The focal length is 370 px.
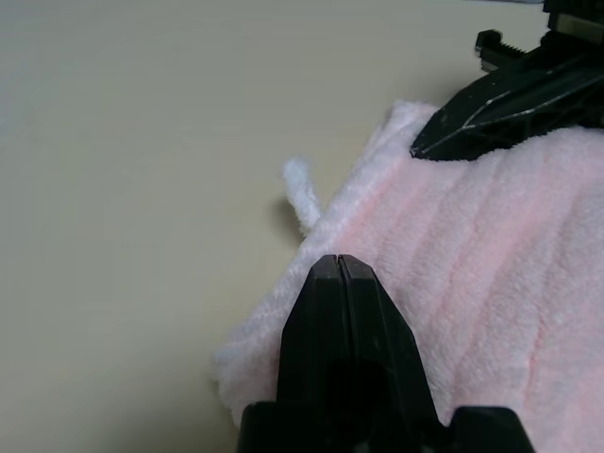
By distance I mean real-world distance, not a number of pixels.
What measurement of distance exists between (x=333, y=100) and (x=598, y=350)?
0.584 ft

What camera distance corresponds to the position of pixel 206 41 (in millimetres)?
283

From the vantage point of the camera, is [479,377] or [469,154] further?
[469,154]

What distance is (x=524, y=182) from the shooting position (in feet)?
0.405

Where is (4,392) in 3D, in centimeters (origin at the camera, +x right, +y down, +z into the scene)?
(-9.4, 5.1, 11.6)

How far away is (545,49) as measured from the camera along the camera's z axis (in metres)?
0.157

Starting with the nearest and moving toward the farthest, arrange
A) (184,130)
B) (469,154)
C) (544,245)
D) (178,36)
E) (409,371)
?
(409,371) → (544,245) → (469,154) → (184,130) → (178,36)

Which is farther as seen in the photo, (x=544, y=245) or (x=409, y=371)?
(x=544, y=245)

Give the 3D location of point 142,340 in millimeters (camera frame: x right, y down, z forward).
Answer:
(-54, 37, 124)

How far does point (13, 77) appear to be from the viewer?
257 millimetres

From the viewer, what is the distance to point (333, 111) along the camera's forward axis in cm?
21.1

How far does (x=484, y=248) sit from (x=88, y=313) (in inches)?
5.33

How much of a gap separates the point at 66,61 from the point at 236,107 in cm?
15.3

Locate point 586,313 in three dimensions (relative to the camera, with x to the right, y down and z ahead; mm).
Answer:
(70, 20, 90)

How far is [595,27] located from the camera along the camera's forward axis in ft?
0.471

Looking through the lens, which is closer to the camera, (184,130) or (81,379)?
(81,379)

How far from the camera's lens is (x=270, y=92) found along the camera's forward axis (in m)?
0.229

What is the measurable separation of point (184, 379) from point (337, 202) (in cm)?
7.7

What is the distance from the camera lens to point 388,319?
86 millimetres

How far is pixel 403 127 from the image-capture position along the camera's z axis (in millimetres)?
159

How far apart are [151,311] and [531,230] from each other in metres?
0.128

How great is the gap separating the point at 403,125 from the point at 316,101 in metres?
0.076

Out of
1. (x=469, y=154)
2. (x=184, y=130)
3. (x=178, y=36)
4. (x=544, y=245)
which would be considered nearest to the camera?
(x=544, y=245)
